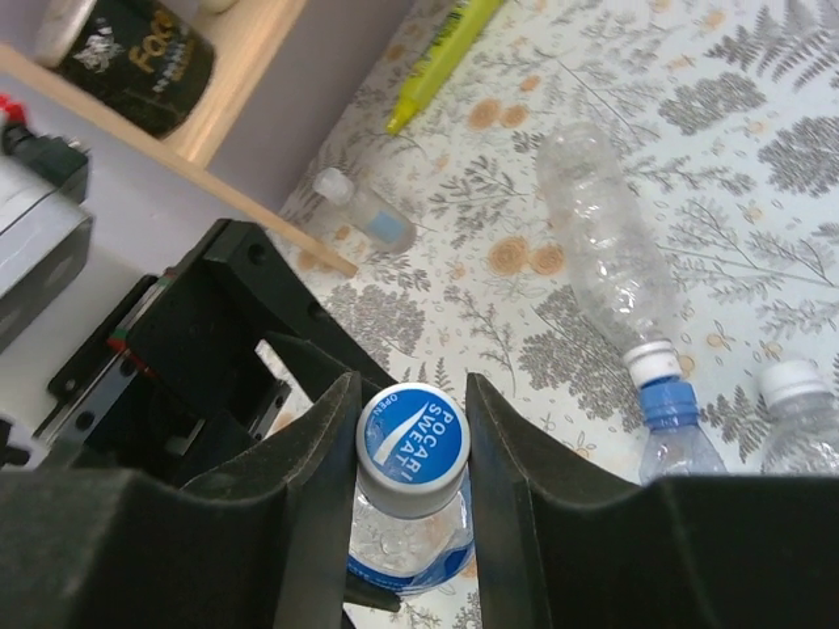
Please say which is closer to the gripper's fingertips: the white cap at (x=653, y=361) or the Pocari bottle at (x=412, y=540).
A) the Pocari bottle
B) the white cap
A) the Pocari bottle
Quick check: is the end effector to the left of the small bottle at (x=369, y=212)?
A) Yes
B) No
B) No
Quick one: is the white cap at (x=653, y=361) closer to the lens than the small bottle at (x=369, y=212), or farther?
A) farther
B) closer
B) closer
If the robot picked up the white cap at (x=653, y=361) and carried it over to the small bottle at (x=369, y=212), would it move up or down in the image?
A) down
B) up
B) up
